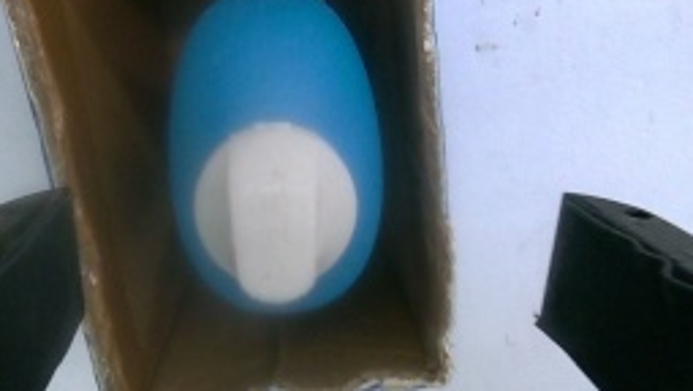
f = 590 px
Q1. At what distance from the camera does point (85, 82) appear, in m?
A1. 0.165

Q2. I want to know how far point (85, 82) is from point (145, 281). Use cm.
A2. 6.9

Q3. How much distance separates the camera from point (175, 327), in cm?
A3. 21.4

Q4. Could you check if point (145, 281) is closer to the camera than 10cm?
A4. no

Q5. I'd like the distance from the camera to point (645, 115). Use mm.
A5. 322

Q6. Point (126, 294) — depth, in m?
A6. 0.173

